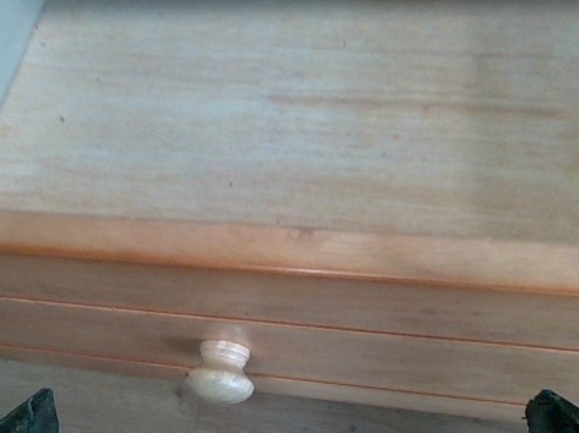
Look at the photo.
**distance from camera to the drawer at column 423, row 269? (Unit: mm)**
142 millimetres.

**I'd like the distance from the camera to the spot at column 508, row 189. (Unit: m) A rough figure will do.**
0.27 metres.

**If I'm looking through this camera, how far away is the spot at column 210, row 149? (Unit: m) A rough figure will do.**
0.30 metres.

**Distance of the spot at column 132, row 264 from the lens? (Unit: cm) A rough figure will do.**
15 centimetres.

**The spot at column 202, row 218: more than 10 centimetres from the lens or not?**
Yes.

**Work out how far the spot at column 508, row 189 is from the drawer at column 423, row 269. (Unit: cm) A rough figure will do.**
15 centimetres.

